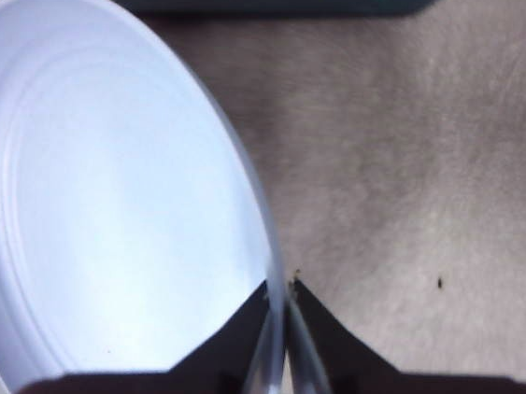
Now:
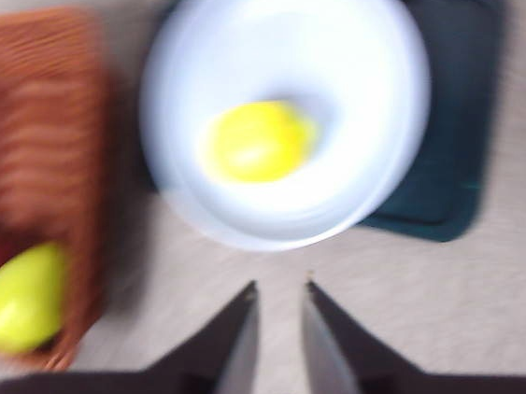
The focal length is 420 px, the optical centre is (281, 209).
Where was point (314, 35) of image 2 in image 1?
out of view
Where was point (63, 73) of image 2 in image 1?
out of view
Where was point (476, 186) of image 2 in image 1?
out of view
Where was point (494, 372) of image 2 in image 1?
[474, 187]
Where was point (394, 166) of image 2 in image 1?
out of view
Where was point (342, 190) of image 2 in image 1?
out of view
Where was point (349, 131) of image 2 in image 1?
out of view
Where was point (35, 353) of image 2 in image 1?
out of view
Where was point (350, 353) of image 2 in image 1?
on the gripper
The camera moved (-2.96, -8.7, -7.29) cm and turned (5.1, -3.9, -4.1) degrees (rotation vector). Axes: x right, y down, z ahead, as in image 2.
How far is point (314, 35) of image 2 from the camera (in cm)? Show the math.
In image 1: out of view, so can't triangulate
Depth by eye ≈ 29.4 cm
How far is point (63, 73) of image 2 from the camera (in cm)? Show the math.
In image 1: out of view, so can't triangulate
Depth by eye ≈ 38.4 cm
